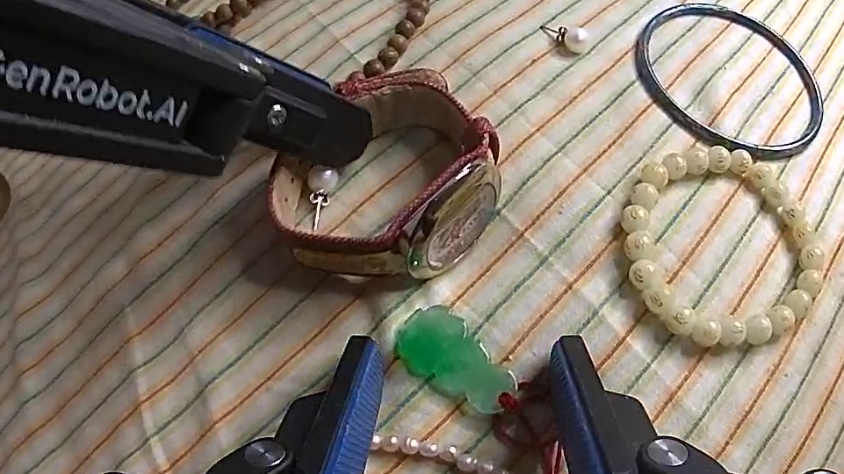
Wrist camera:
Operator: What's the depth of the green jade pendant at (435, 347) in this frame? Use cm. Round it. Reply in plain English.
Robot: The camera is separated from the green jade pendant at (435, 347) by 12 cm.
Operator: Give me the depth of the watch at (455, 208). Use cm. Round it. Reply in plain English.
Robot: The watch at (455, 208) appears at a camera distance of 13 cm.
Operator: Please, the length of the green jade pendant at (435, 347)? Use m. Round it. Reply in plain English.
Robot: The actual length of the green jade pendant at (435, 347) is close to 0.03 m.
